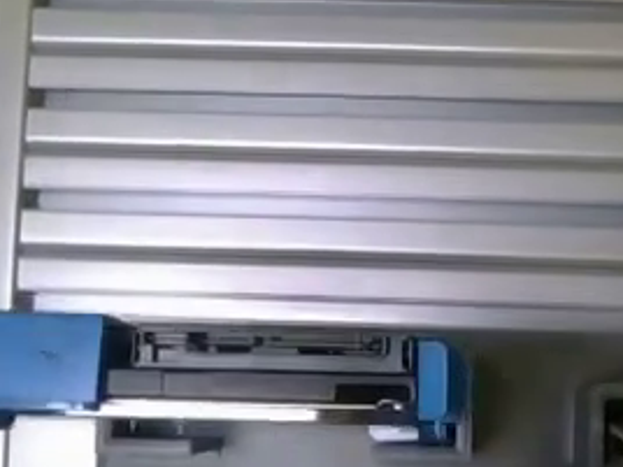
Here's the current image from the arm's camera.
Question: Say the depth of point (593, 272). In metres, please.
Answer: 0.341 metres

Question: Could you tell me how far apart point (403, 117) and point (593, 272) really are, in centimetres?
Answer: 9.5 centimetres

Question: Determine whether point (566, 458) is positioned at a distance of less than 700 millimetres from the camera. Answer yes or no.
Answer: yes

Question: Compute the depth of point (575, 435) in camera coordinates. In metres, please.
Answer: 0.323 metres

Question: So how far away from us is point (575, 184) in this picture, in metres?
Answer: 0.348 metres

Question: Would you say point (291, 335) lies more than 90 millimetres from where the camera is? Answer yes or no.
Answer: yes

